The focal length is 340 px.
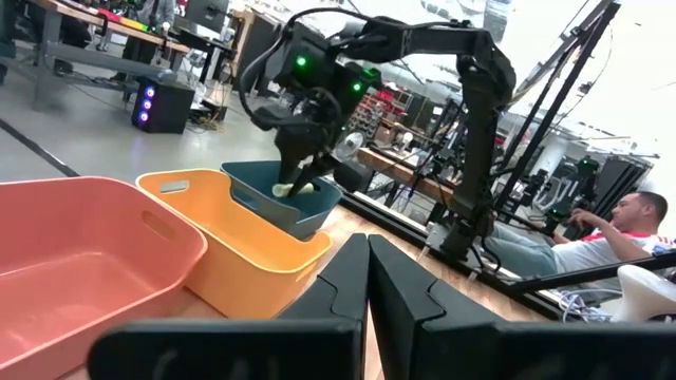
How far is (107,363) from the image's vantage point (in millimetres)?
35

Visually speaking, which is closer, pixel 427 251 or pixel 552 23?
pixel 427 251

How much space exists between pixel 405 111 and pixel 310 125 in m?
3.798

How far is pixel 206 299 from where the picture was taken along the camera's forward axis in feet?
1.106

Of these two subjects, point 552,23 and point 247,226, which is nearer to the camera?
point 247,226

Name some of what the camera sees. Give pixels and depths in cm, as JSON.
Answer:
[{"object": "teal bin", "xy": [306, 201], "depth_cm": 64.1}]

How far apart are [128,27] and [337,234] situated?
3047 millimetres

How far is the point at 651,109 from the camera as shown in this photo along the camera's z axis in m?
3.709

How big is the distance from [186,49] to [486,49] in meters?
3.519

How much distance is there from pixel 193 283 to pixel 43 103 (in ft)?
11.692

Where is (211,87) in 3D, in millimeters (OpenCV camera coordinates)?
(-1536, -1271, 4074)

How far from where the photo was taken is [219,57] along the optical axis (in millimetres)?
3992

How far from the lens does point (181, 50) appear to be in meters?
3.314

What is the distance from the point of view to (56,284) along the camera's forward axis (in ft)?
0.939

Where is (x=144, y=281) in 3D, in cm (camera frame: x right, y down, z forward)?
(-18.8, 8.4, 32.6)

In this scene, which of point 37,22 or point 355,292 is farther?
point 37,22

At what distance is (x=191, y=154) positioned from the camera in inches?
124.84

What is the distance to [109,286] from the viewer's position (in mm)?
308
